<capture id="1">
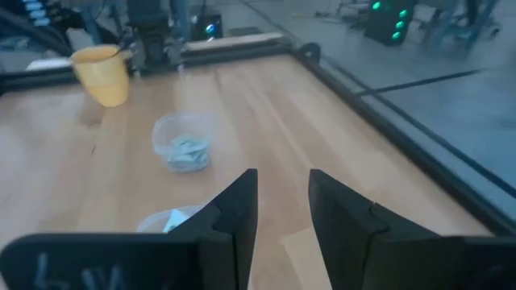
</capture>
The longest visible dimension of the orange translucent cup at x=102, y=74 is 0.12 m.
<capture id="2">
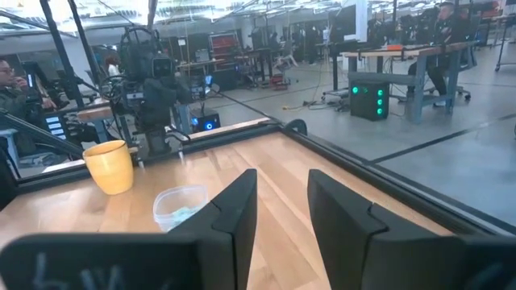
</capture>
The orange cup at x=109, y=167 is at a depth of 0.54 m.
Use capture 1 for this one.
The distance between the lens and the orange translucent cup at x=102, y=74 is 0.49 m.
